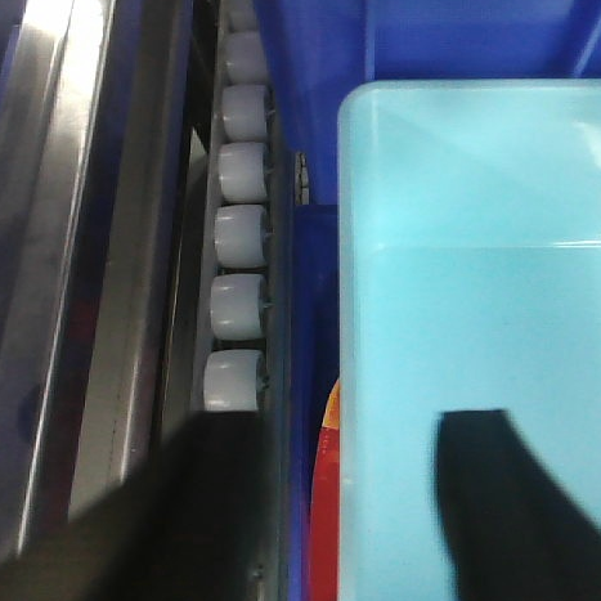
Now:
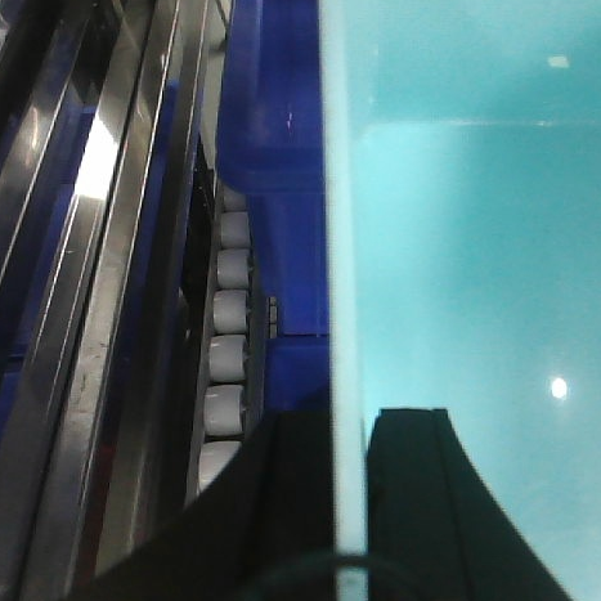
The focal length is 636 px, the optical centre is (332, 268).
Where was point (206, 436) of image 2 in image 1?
[217, 342]
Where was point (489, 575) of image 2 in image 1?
on the gripper
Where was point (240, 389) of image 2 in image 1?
[258, 281]
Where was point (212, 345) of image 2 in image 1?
[220, 219]
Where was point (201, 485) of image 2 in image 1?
[213, 406]
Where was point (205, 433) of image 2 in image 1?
[215, 338]
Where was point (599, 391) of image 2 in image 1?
out of view
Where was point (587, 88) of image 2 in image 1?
out of view
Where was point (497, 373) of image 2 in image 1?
out of view
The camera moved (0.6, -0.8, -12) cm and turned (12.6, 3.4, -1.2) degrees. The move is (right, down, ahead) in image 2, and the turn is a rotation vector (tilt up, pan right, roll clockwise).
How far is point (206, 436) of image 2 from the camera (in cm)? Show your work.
Match in image 1: (217, 342)
Lens distortion: small
Corrected for the turn = (217, 342) rotated by (-12.6, -3.4, 1.2) degrees = (167, 489)
Shift in y = 489 - 436 = 53 px
Pixels from centre = 489 - 268 = 221 px
Depth = (focal length · move down - pixels from centre · move ahead) / shift = (636 · (-0.8) - 221 · (-12)) / 53 = (-508.8 - (-2652)) / 53 = 2143.2 / 53 = 40.4 cm
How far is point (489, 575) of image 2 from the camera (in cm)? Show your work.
Match in image 1: it moves with the camera, so can't triangulate
Estimated depth ≈ 7.0 cm
